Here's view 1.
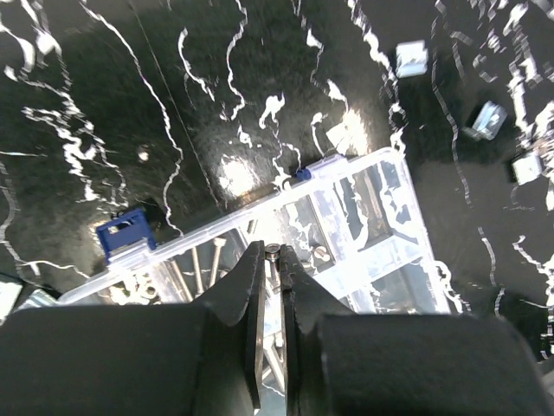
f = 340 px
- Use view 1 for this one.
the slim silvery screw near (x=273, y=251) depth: 148 mm.
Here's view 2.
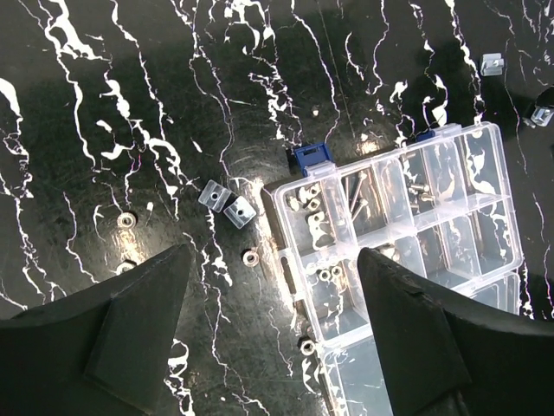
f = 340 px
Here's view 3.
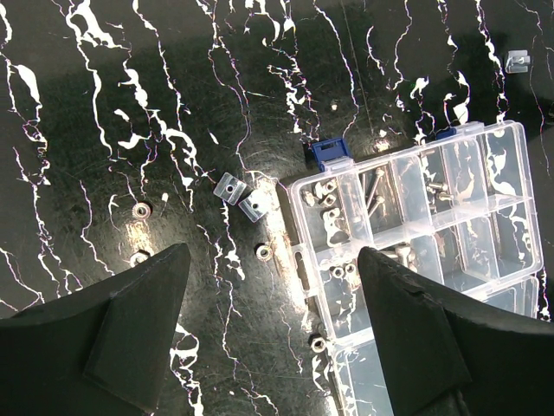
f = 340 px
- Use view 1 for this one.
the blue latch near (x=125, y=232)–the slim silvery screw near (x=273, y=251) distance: 87 mm.
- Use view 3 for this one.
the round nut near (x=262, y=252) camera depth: 280 mm.
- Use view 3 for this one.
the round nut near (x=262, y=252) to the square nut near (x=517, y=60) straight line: 286 mm.
